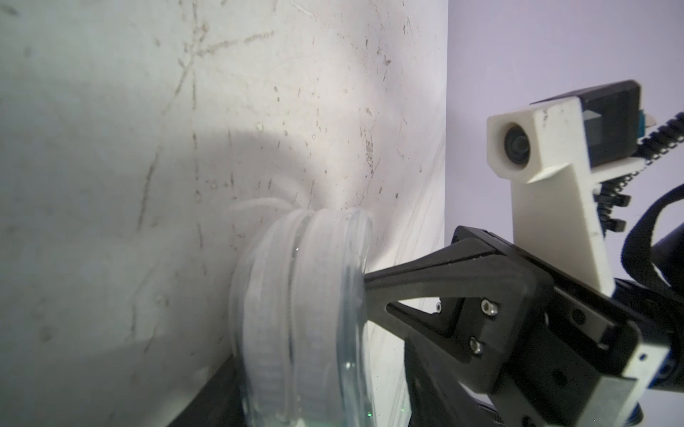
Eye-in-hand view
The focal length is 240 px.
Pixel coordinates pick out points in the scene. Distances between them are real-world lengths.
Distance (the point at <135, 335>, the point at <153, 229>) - 0.03 metres
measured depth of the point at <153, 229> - 0.07 metres
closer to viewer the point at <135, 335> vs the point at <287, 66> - the point at <135, 335>
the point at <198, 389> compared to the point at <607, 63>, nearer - the point at <198, 389>
